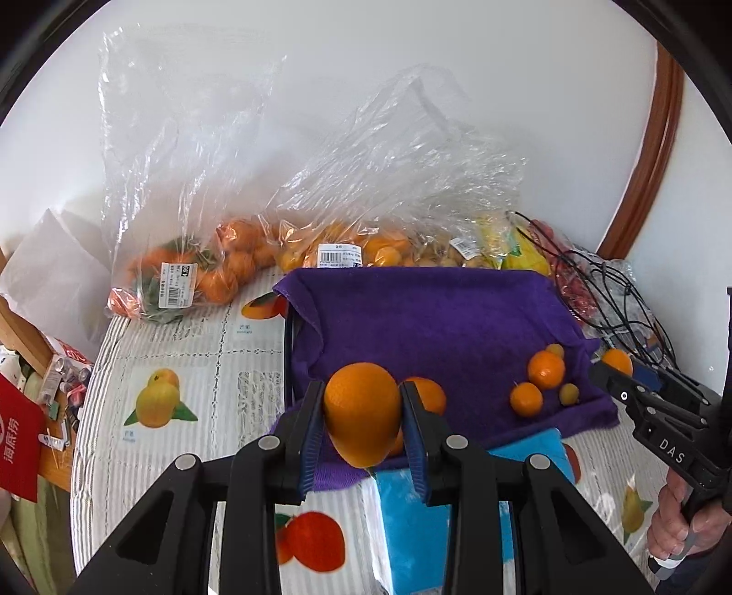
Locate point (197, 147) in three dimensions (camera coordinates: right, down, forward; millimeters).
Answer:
(-131, -134, 165)

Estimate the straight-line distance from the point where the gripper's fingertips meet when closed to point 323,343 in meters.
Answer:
0.142

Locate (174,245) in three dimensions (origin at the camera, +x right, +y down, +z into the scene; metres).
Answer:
(-0.164, -0.063, 0.201)

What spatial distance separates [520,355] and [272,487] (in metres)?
0.303

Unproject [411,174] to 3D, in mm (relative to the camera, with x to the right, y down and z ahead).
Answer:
(53, -157, 278)

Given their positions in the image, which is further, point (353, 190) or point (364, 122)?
point (353, 190)

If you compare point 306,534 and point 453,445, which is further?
point 306,534

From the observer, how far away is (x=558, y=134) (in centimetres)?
31.0

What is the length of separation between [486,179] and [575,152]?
26.2 cm

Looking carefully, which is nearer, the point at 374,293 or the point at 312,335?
the point at 312,335

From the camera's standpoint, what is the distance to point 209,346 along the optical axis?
26.1 centimetres

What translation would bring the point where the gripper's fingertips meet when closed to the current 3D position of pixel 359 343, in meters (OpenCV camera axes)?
(-0.003, -0.008, 0.149)

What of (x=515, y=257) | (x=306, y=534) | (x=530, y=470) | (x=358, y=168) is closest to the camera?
(x=530, y=470)

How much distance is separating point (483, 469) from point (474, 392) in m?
0.208

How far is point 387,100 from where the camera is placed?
189 mm

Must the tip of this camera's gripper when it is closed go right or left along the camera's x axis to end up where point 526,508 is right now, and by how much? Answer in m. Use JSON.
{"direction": "right", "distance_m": 0.044}

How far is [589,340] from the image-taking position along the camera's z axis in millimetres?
258

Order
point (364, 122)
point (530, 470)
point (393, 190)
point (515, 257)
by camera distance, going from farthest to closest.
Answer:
point (515, 257), point (393, 190), point (364, 122), point (530, 470)

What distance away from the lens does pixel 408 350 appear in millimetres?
281

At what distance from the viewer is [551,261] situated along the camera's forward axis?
358 millimetres

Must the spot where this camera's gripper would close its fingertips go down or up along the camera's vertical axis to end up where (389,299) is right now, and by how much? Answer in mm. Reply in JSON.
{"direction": "up", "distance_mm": 55}

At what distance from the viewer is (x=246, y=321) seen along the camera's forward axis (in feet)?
0.938

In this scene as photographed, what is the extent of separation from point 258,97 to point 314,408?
0.295 meters

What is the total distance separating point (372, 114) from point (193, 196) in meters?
0.170

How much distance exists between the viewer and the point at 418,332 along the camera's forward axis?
0.296m

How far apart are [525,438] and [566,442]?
0.111 m

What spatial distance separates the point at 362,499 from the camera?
7.32 inches
